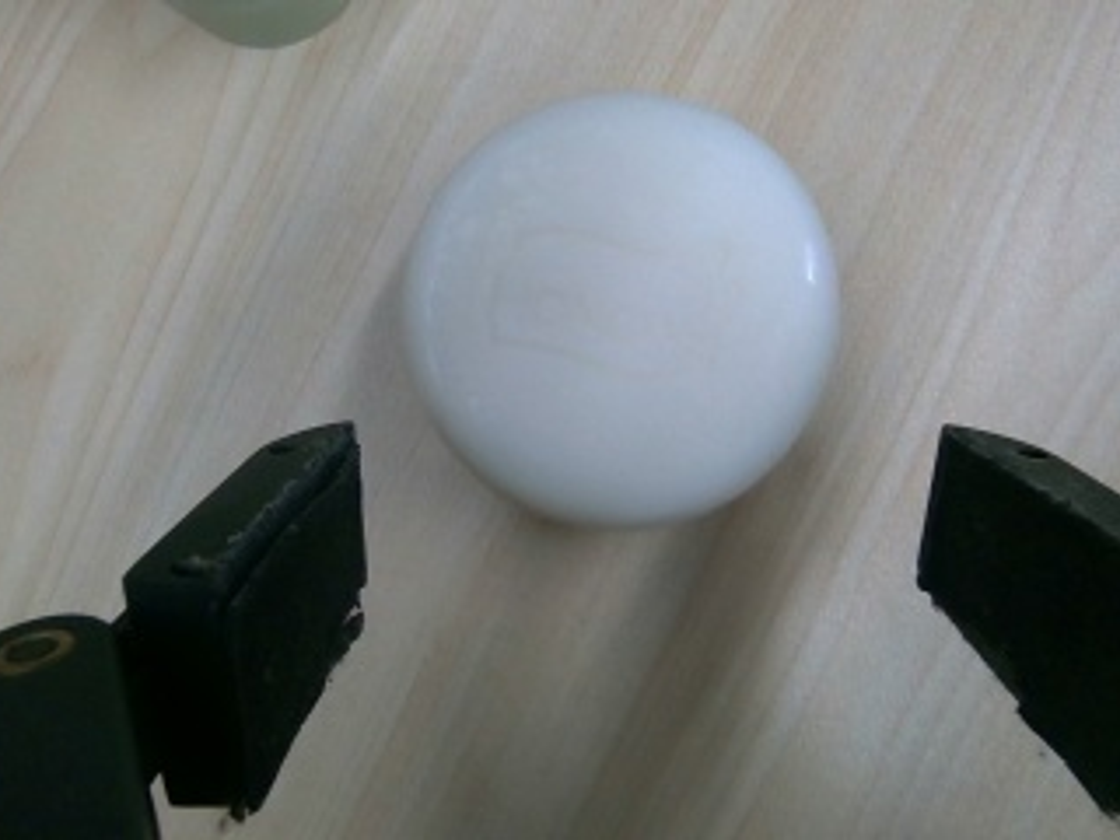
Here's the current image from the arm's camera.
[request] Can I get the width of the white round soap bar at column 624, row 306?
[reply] 62mm
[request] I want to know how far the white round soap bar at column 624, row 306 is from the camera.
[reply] 106mm
